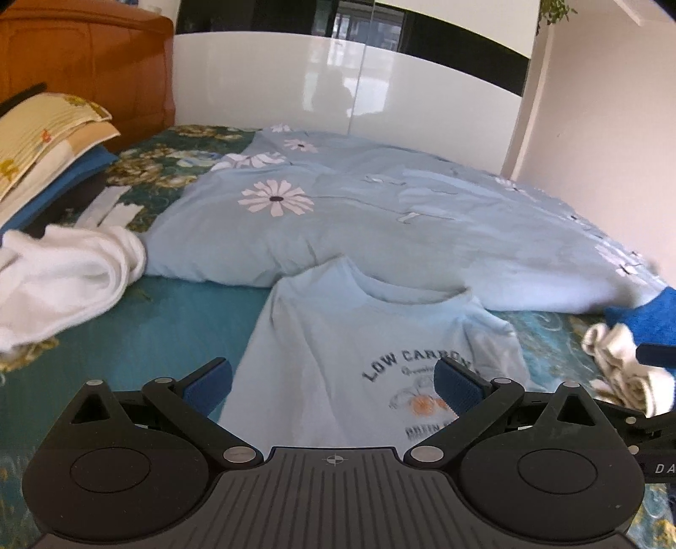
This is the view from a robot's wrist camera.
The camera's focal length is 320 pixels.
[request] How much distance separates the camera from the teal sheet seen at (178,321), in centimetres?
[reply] roughly 33.5 cm
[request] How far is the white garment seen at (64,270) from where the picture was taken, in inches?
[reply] roughly 10.9 in
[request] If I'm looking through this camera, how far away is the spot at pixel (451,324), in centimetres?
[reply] roughly 37.9 cm
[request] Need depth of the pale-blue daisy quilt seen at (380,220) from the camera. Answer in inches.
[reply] roughly 20.0 in
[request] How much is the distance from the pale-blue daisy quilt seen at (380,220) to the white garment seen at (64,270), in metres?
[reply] roughly 0.474 m
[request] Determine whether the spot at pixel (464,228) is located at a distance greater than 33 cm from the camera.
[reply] yes
